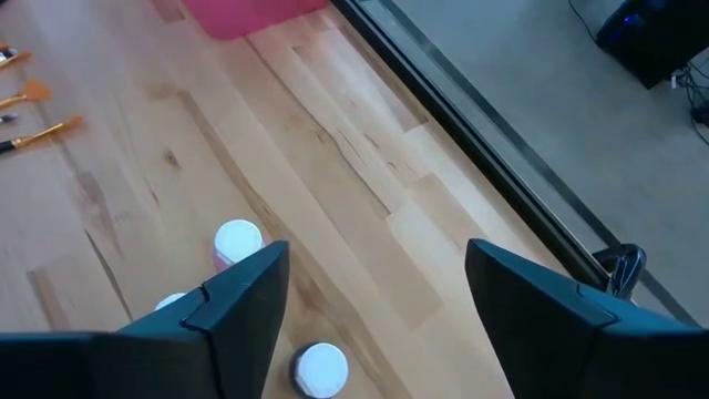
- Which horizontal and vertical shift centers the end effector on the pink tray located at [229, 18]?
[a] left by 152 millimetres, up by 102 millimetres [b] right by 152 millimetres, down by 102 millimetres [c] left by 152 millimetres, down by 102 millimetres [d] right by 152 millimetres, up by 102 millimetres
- [a] left by 152 millimetres, up by 102 millimetres
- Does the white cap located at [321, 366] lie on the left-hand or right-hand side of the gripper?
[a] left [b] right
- [a] left
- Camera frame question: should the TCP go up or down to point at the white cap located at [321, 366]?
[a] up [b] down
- [b] down
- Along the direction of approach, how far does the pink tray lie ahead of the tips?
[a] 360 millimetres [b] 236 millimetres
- [a] 360 millimetres
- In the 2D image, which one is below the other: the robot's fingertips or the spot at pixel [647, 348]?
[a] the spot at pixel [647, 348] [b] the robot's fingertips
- [a] the spot at pixel [647, 348]
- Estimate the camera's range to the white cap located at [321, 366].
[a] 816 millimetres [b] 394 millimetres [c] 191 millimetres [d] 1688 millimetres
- [c] 191 millimetres
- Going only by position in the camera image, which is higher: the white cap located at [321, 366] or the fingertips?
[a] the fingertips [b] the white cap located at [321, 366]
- [a] the fingertips
